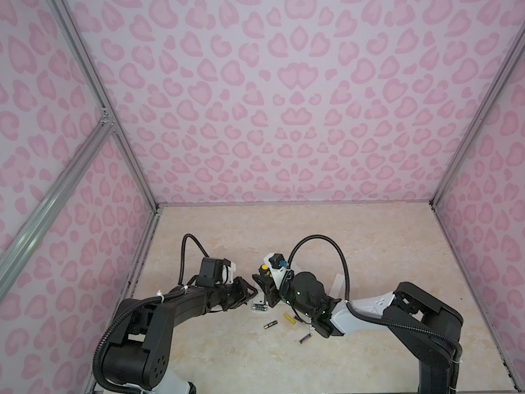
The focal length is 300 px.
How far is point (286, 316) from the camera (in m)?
0.917
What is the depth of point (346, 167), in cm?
113.3
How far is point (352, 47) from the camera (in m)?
0.835
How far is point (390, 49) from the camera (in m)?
0.834
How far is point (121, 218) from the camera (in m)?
1.049
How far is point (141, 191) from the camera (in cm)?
116.9
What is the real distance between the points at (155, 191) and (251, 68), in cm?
62.4
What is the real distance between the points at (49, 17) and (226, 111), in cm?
47.4
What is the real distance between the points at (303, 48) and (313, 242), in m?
0.549
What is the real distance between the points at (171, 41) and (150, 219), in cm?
67.8
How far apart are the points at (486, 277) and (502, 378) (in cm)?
31.9
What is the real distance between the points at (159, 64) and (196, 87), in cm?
11.5
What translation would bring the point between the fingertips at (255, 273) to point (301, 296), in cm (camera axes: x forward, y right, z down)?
-16.0, 12.0, 3.0
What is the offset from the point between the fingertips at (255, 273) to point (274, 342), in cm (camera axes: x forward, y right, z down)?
1.4, 5.4, 20.6
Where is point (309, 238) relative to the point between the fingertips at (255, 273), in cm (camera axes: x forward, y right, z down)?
-12.2, 14.4, -10.5
